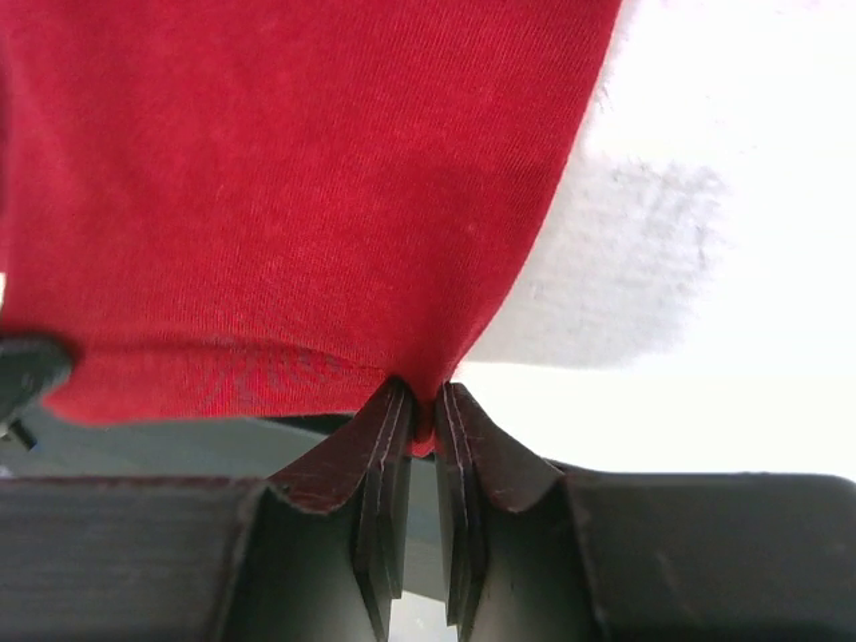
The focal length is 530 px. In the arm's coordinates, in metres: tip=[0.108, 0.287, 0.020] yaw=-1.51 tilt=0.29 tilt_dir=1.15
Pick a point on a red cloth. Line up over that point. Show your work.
Red cloth: pixel (274, 203)
Going straight down, the gripper lands at: (414, 385)
Gap right in the picture ≈ -0.035 m
Gap up in the picture ≈ 0.051 m
Picture right, in the arm's axes = (cos(yaw), sin(yaw)) = (cos(-1.51), sin(-1.51)) = (0.061, -0.998)
Picture up, in the arm's axes = (-sin(yaw), cos(yaw)) = (0.998, 0.061)
Move = gap right × picture right + gap up × picture up = -0.035 × (0.061, -0.998) + 0.051 × (0.998, 0.061) = (0.049, 0.038) m
Goal = tip + move = (0.108, 0.287) + (0.049, 0.038) = (0.157, 0.325) m
Length of the move = √(0.049² + 0.038²) = 0.062 m
Lined up to begin with (within 0.02 m)? 0.062 ≥ 0.02, so no
